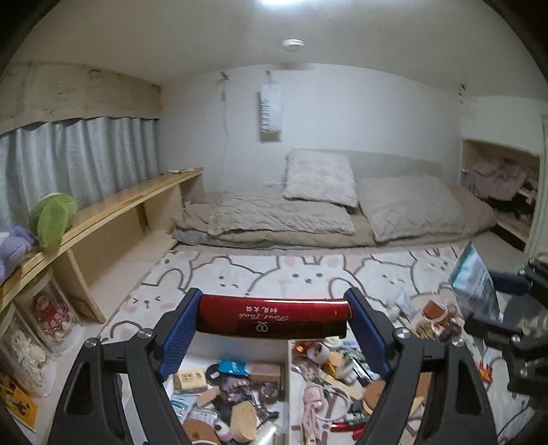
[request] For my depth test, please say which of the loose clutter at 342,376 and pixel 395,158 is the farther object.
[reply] Pixel 395,158 is further.
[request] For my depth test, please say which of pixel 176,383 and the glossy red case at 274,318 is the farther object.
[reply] Pixel 176,383 is further.
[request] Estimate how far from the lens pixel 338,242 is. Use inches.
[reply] Looks like 35.8 in.
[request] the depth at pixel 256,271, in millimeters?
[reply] Around 779 mm.
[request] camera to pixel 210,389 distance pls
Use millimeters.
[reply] It's roughly 337 mm from the lens.
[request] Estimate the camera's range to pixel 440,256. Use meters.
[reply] It's about 0.747 m away.
